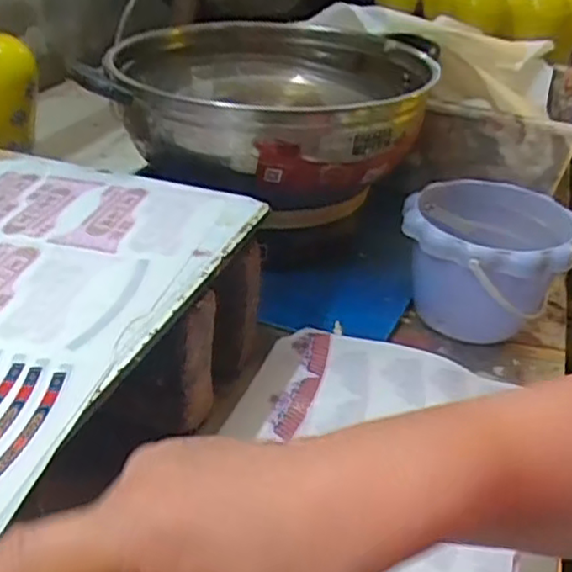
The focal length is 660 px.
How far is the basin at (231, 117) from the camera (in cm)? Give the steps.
Edges: (69, 76), (419, 131)
Actual size: about 37.4 cm
Size in the image = sqrt((419 - 69)^2 + (131 - 76)^2) = 354 px
Distance from the camera = focal length * actual size / size in the image = 660 * 37.4 / 354 = 69.7 cm
